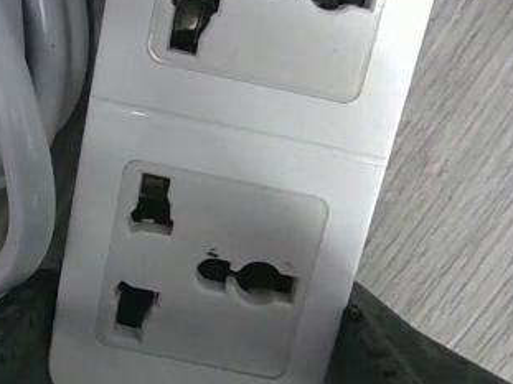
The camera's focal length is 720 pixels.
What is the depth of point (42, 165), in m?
0.108
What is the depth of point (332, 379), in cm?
12.7
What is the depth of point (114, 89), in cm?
11.2
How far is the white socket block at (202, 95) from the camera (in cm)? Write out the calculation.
Actual span ≈ 4.8 cm
Edges: (94, 76), (395, 129)
Span in pixels = √((395 - 94)² + (129 - 76)²) = 306 px
Distance = focal length × actual span / span in pixels = 720 × 4.8 / 306 = 11.3 cm
